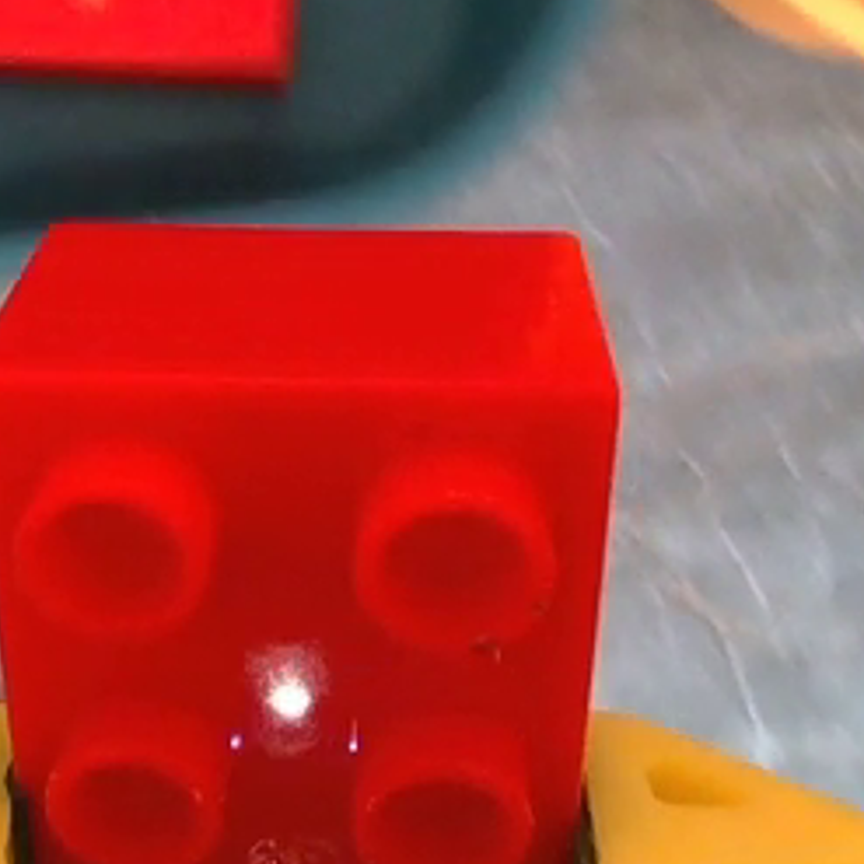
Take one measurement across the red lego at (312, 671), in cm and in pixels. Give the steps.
True size ≈ 3.0 cm
Edges: (5, 671), (589, 671)
Apparent size = 589 - 5 = 584 px
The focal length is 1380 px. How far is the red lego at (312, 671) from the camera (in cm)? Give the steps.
Distance = focal length × true size / apparent size = 1380 × 3.0 / 584 = 7.1 cm
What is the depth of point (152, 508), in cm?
6.5
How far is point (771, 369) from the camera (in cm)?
25.7
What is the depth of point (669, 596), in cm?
26.0
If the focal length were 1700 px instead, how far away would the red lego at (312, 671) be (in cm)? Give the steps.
Distance = focal length × true size / apparent size = 1700 × 3.0 / 584 = 8.7 cm
